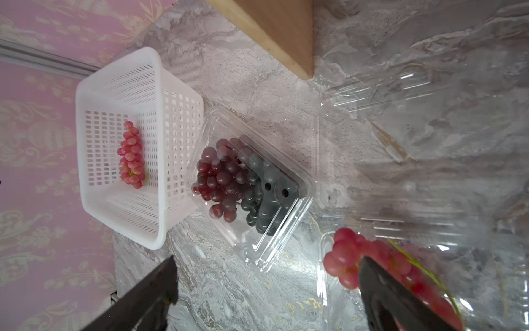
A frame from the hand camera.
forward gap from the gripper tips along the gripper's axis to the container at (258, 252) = 14.4 cm
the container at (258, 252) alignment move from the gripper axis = 1.2 cm to the left, 16.6 cm down
